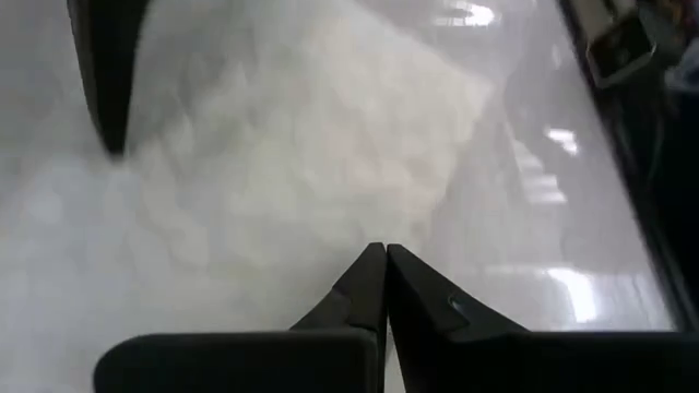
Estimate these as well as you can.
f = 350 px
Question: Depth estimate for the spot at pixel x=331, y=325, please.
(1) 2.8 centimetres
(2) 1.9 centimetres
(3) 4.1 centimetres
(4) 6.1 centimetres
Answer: 4

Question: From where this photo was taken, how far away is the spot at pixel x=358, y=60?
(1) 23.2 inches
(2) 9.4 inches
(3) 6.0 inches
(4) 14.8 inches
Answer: 2

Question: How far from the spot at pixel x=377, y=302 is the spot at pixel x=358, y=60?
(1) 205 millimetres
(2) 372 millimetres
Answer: 1

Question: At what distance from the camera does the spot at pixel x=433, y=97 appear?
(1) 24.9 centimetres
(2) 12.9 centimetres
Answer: 1

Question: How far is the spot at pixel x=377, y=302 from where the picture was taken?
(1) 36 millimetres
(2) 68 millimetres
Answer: 2

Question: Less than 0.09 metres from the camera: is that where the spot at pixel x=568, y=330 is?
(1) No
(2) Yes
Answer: 1

